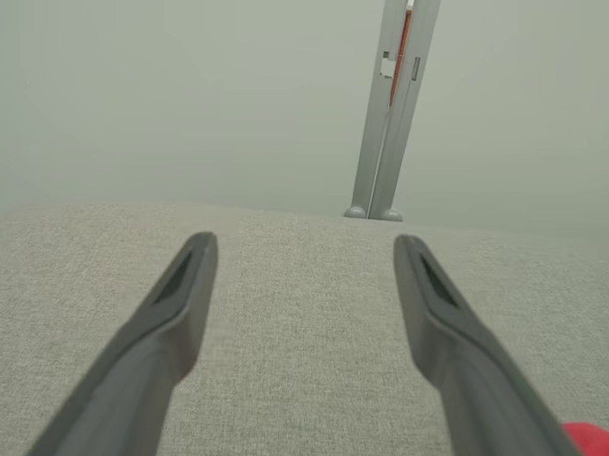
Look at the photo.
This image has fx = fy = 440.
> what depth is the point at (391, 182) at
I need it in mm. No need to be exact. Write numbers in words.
seven hundred seventy-seven millimetres
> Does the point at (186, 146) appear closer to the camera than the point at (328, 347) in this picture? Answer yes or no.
no
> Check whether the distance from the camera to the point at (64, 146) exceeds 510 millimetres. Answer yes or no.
yes
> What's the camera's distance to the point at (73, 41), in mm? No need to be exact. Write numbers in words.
six hundred sixty-three millimetres
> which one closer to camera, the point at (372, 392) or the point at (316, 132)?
the point at (372, 392)
